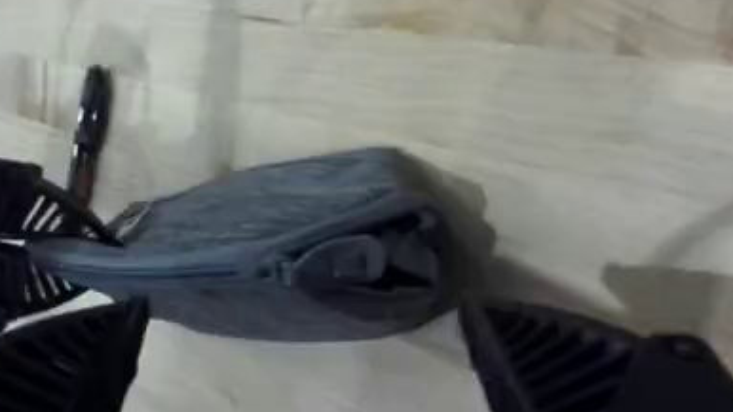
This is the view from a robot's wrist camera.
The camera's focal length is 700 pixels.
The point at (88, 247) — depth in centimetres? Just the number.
31.1
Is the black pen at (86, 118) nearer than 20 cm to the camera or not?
No.
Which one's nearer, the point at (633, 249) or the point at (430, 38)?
point at (633, 249)
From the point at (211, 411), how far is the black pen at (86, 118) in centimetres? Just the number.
21.2
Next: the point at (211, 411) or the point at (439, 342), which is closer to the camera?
point at (439, 342)
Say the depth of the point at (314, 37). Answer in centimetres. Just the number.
35.1
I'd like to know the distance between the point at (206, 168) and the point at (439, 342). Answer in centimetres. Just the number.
17.5
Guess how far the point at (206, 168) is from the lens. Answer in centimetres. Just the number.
40.0
